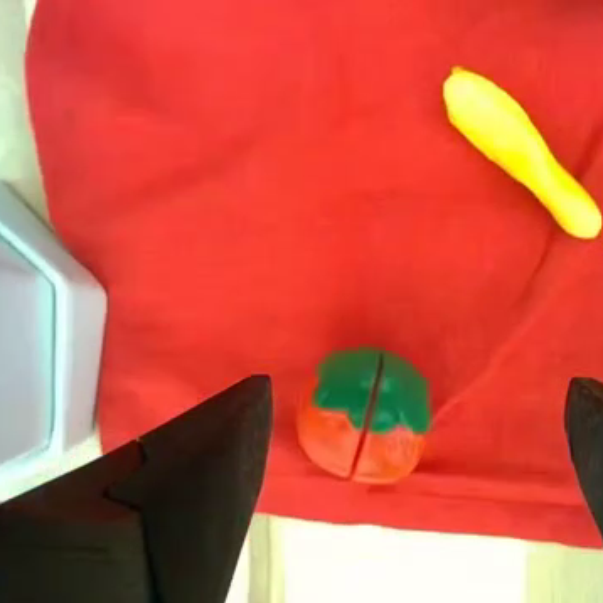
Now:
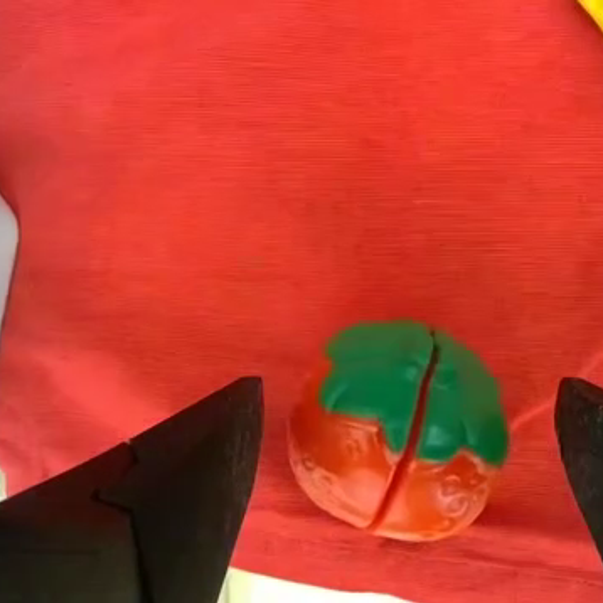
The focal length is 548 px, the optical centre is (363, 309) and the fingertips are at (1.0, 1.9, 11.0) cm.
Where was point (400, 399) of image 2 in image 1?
[359, 397]
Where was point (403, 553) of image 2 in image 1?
[380, 494]
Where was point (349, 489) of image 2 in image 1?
[333, 454]
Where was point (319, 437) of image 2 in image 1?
[313, 424]
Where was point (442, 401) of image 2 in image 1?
[384, 397]
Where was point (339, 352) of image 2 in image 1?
[323, 371]
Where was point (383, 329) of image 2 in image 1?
[349, 355]
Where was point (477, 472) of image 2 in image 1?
[409, 438]
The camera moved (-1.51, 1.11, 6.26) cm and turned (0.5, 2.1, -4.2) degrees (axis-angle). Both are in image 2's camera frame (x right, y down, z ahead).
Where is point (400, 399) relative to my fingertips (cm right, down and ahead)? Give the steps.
In image 1: (359, 397)
Lens distortion: small
Corrected for the turn = (359, 397) rotated by (-0.5, -2.1, 4.2) degrees = (332, 401)
Disparity in x = 332 - 400 = -68 px
Pixels from centre = 332 - 363 = -31 px
Depth = (focal length * move right - pixels from centre * move ahead) / disparity = (548 * (-1.51) - (-31) * 6.26) / (-68) = (-827.48 - (-194.06)) / (-68) = -633.42 / (-68) = 9.3 cm
Right of the camera = (x - centre x) * depth / focal length = (400 - 363) * 9.3 / 548 = 0.6 cm
Down from the camera = (y - centre y) * depth / focal length = (399 - 309) * 9.3 / 548 = 1.5 cm
Offset = (right, down, depth) - fingertips = (0.6, 1.5, 9.3) - (1.0, 1.9, 11.0) = (-0.4, -0.4, -1.7) cm
Between the fingers? yes
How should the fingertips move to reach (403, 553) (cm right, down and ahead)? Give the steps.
In image 1: (380, 494)
Lens distortion: small
Corrected for the turn = (380, 494) rotated by (-0.5, -2.1, 4.2) degrees = (346, 499)
Disparity in x = 346 - 403 = -57 px
Pixels from centre = 346 - 363 = -17 px
Depth = (focal length * move right - pixels from centre * move ahead) / disparity = (548 * (-1.51) - (-17) * 6.26) / (-57) = (-827.48 - (-106.42)) / (-57) = -721.06 / (-57) = 12.7 cm
Right of the camera = (x - centre x) * depth / focal length = (403 - 363) * 12.7 / 548 = 0.9 cm
Down from the camera = (y - centre y) * depth / focal length = (553 - 309) * 12.7 / 548 = 5.7 cm
Offset = (right, down, depth) - fingertips = (0.9, 5.7, 12.7) - (1.0, 1.9, 11.0) = (-0.1, 3.8, 1.7) cm
Between the fingers? no
